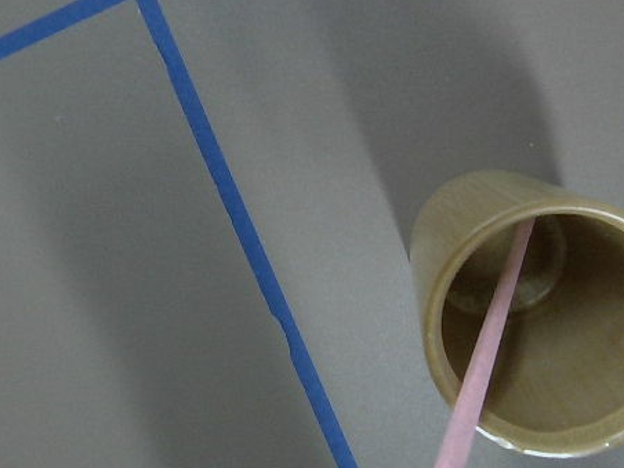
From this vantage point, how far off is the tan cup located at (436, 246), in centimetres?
21.9 cm.
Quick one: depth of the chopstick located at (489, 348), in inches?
8.4 in.
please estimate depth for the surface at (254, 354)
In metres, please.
0.344 m.
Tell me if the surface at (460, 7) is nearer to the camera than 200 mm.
No.
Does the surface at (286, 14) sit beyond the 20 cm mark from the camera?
Yes.
